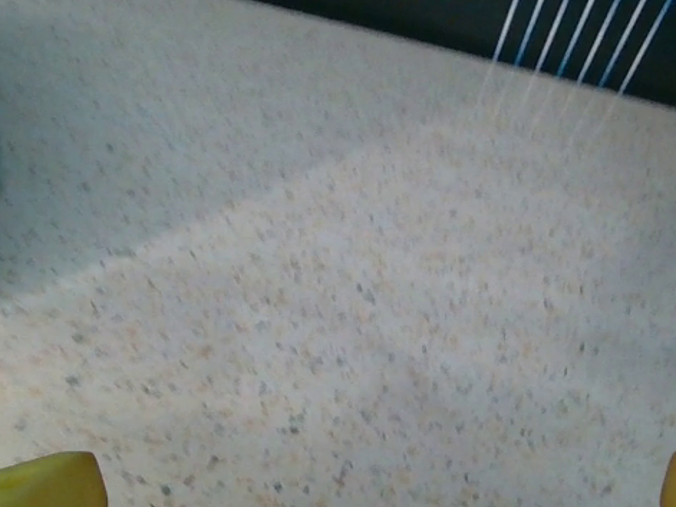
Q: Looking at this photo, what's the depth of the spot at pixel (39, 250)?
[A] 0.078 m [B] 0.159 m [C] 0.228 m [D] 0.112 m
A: C
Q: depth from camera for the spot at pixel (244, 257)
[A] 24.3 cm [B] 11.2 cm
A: A
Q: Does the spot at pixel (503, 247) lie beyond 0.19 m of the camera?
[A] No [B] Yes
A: B
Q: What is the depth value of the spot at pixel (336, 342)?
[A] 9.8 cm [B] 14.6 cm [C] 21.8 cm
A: C
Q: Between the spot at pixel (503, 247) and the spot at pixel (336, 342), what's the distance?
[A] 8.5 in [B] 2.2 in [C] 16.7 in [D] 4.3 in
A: D
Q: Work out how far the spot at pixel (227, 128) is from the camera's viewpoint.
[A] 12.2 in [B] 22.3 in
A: A
